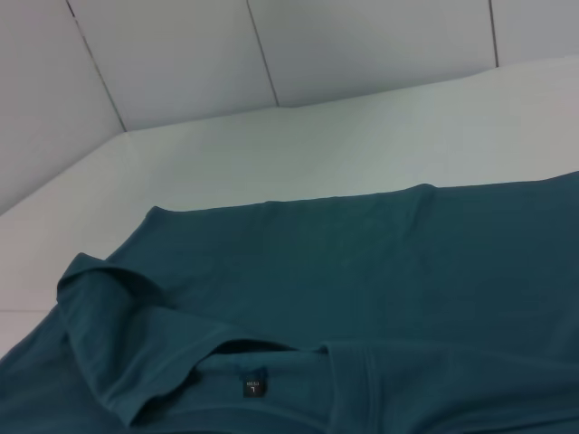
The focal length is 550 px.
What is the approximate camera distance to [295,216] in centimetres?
62.6

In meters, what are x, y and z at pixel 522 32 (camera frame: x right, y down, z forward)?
(0.338, -0.277, 0.821)

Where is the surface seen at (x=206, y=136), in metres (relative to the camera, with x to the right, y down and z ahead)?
(-0.163, -0.151, 1.015)

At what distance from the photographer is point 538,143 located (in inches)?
24.20

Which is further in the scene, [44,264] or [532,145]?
[44,264]

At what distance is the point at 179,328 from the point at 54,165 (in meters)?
0.720

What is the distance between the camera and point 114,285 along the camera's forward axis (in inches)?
19.76

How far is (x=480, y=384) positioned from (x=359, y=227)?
0.811 feet

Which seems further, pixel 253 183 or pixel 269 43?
pixel 269 43

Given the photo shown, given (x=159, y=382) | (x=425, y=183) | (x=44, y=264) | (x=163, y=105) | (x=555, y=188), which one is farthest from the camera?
(x=163, y=105)

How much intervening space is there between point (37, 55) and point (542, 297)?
0.986 metres

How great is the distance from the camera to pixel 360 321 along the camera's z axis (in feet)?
1.428

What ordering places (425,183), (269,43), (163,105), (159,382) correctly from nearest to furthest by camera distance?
(159,382) < (425,183) < (269,43) < (163,105)

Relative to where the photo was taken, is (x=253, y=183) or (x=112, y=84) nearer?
(x=253, y=183)

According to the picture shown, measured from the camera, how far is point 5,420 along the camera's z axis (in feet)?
1.516

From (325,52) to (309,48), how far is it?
0.028 metres

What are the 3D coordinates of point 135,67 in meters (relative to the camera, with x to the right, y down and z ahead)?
(-0.321, -0.305, 1.112)

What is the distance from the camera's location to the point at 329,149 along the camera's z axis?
0.783 m

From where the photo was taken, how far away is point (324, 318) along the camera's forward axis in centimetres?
45.1

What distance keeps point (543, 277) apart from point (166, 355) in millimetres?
306

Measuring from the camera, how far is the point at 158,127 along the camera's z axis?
1167 mm

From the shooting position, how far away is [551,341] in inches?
14.19

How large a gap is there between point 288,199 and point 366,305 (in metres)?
0.255
